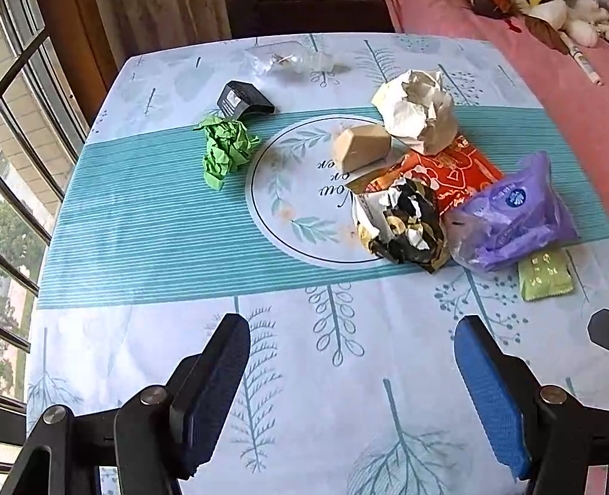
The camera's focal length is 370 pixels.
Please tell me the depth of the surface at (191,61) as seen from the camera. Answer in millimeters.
About 514 mm
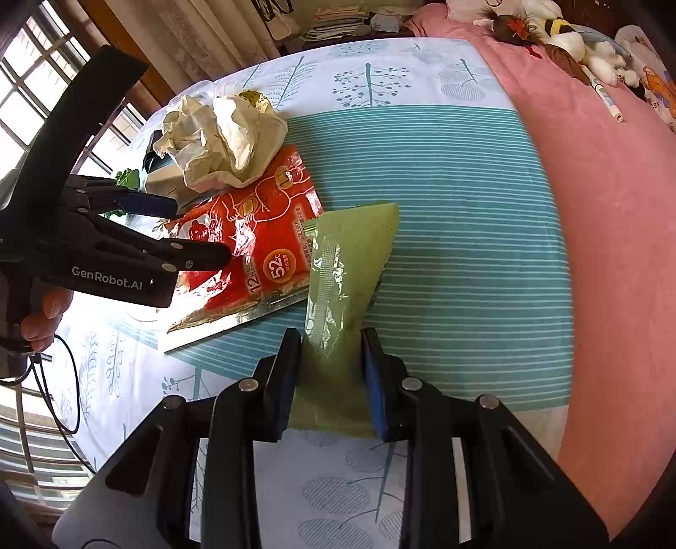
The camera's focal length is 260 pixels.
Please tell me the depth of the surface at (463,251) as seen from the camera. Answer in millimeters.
About 134 mm
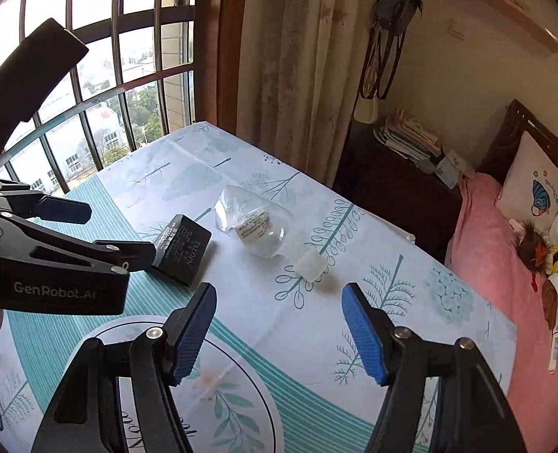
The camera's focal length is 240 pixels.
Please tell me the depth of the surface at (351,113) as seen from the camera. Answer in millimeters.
About 780 mm
